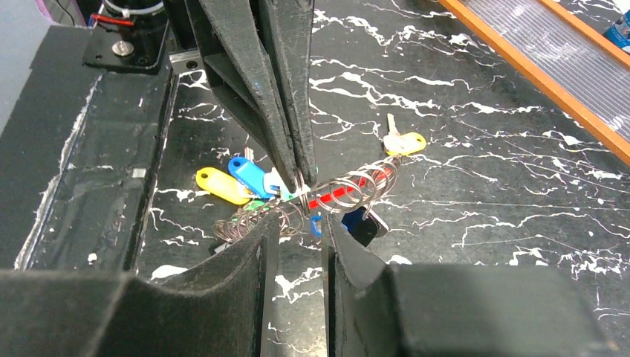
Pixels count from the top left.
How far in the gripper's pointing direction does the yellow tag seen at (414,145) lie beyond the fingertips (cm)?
15.6
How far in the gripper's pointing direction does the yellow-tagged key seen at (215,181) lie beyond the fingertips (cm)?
9.0
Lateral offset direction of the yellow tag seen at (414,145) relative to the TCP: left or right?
right
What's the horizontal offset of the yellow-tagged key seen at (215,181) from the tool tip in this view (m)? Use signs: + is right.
-0.073
